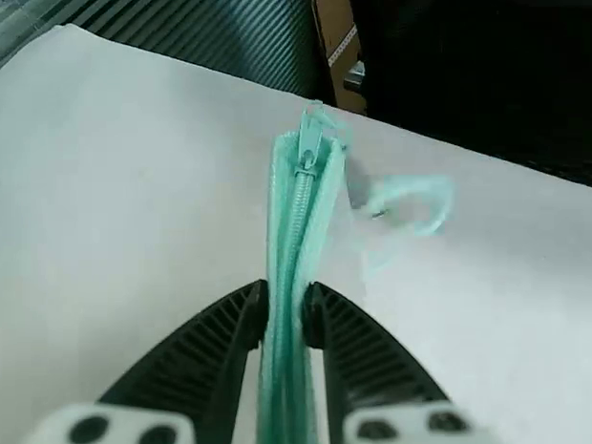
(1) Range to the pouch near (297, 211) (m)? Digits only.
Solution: 0.158
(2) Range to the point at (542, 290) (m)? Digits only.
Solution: 0.328
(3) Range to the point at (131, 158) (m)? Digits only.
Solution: 0.462
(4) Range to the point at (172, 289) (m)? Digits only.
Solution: 0.378
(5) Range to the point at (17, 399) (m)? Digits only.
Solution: 0.350
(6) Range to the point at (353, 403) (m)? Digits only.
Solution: 0.084
